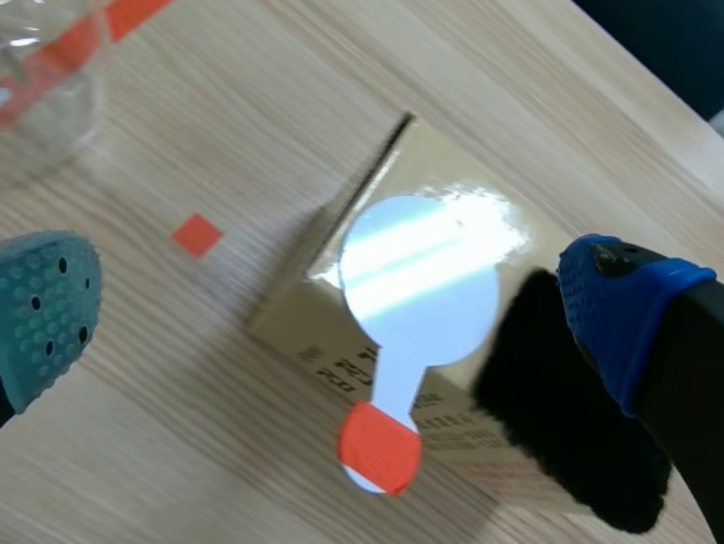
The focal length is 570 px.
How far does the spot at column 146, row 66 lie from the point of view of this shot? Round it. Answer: The distance from the camera to the spot at column 146, row 66 comes out to 32 centimeters.
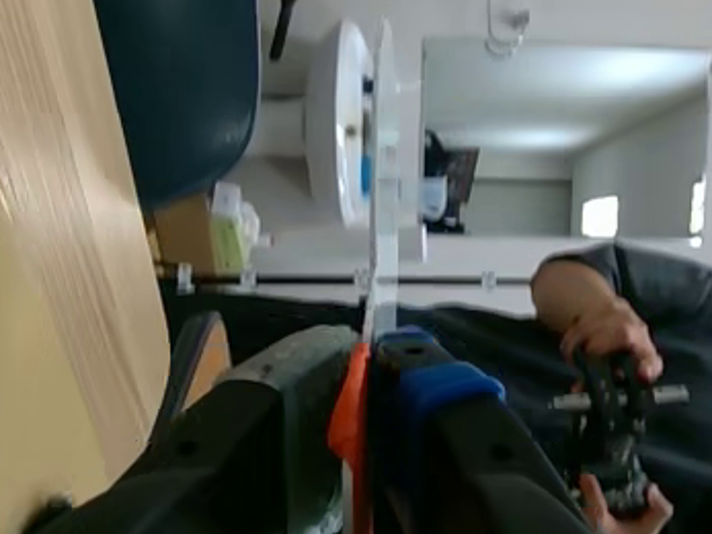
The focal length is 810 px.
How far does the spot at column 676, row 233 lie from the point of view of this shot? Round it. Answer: The distance from the camera to the spot at column 676, row 233 comes out to 257 centimeters.
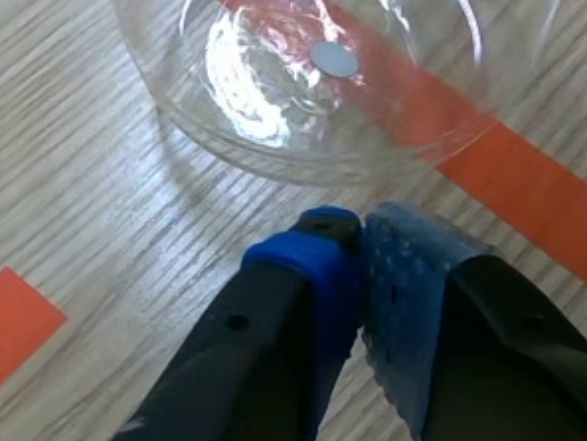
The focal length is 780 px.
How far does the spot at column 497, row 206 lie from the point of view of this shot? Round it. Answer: The distance from the camera to the spot at column 497, row 206 comes out to 17 centimeters.
